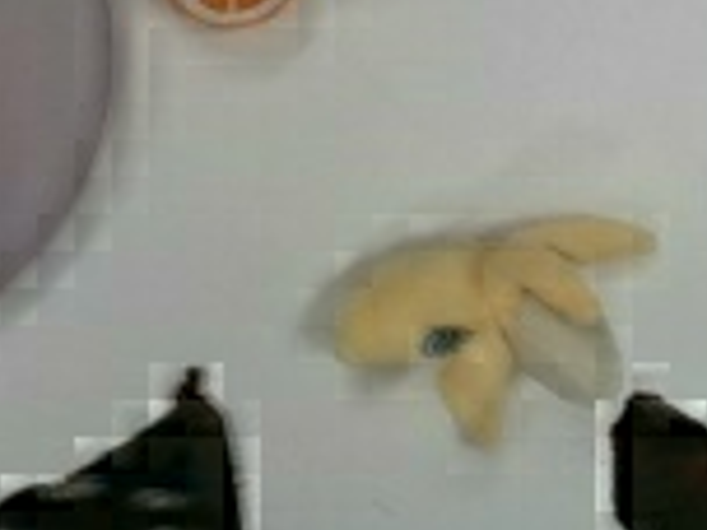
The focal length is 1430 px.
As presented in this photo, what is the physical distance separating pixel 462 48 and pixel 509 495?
17.9 centimetres

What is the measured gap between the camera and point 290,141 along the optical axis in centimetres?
57.4

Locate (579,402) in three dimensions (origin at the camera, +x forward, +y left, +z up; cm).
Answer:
(59.4, -8.8, -5.4)

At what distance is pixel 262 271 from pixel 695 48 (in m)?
0.196

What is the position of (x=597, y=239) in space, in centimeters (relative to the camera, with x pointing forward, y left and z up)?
(58.6, -9.5, 1.0)

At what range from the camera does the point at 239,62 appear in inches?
22.43

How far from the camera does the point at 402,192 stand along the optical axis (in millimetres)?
582

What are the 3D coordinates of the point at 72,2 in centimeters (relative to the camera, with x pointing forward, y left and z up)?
(55.8, 11.1, 10.4)

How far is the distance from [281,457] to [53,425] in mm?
91

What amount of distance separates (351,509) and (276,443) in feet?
0.129

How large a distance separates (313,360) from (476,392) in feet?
0.213

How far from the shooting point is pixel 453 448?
588 mm

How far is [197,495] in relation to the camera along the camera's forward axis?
0.134 m

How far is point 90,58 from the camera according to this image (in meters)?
0.558

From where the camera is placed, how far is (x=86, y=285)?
1.840 ft

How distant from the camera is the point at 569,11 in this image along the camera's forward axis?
59.2 centimetres

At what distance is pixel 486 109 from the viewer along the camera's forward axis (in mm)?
587

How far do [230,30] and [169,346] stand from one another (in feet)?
0.422
